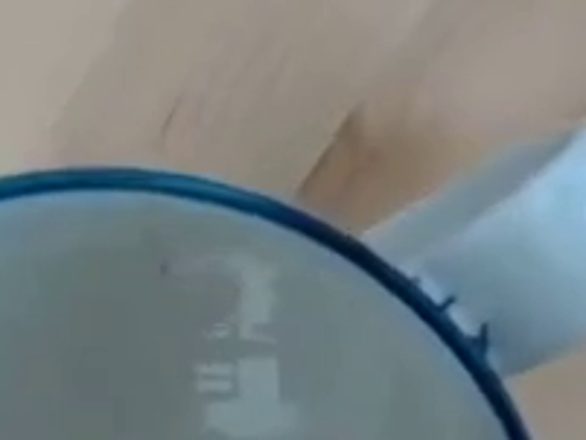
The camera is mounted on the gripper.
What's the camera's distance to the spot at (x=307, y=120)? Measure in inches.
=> 7.6
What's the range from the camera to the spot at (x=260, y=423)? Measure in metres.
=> 0.110
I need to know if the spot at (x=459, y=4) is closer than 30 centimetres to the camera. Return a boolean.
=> true
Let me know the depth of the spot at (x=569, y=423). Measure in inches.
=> 7.6
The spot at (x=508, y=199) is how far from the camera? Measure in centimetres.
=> 10.0
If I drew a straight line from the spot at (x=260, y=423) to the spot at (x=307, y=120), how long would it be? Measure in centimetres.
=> 9.5
